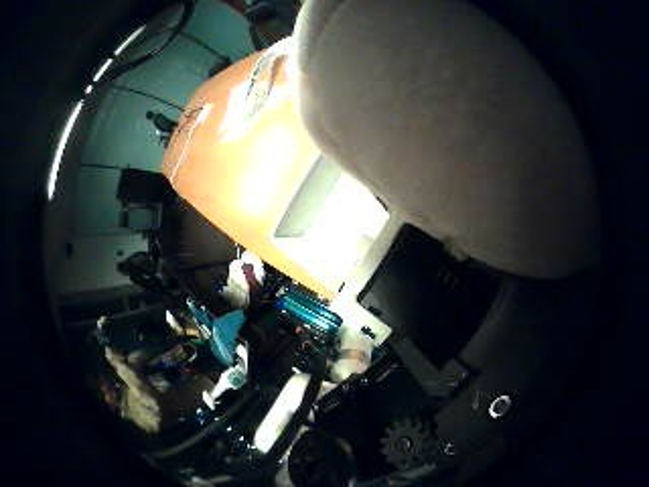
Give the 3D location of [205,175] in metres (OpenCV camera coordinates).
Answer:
(-0.675, -0.370, 0.709)

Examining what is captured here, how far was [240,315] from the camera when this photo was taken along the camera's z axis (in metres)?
0.53

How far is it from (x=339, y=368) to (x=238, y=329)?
16.08 inches

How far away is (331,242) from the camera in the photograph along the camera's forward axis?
0.45 meters

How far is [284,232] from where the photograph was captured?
0.38 metres

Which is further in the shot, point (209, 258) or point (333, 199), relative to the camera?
point (209, 258)

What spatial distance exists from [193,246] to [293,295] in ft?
8.45

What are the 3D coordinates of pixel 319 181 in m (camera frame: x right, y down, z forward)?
(-0.006, -0.144, 0.367)

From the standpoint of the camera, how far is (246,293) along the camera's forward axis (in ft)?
3.59

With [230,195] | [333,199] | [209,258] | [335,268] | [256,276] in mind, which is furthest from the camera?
[209,258]

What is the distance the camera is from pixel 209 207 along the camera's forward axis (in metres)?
0.69

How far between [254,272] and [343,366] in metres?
1.05

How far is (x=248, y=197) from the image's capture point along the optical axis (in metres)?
0.58

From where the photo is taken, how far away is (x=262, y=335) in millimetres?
548

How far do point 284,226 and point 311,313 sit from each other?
0.35 m

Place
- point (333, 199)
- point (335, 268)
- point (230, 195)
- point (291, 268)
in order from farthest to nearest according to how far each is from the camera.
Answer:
1. point (230, 195)
2. point (291, 268)
3. point (333, 199)
4. point (335, 268)

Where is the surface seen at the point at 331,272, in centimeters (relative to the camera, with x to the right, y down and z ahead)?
(2.3, 8.0, 35.4)

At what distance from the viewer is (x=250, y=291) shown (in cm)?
110.0

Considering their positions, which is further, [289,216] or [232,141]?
[232,141]

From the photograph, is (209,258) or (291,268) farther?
(209,258)

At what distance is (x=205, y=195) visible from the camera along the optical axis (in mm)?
703

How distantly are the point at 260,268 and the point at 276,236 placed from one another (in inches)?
35.39

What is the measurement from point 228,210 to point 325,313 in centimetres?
61.1
